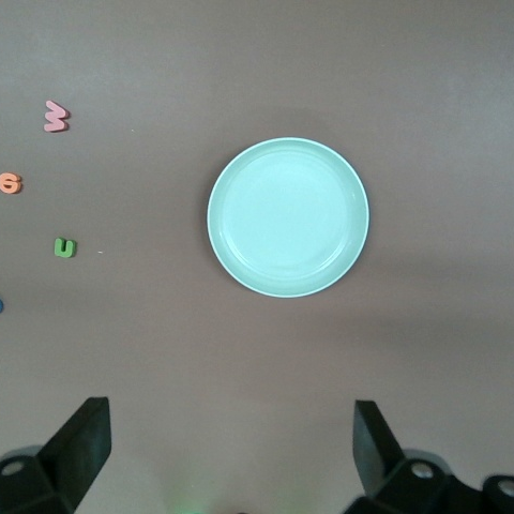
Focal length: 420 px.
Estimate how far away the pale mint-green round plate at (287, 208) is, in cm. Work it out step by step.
Physical size: about 19.7 cm
Edges: (208, 217), (368, 217)
Size in the image = 368 - 208 = 160 px
Depth = focal length * physical size / size in the image = 420 * 19.7 / 160 = 51.7 cm
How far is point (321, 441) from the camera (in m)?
0.614
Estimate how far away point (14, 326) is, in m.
0.573
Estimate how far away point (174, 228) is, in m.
0.538
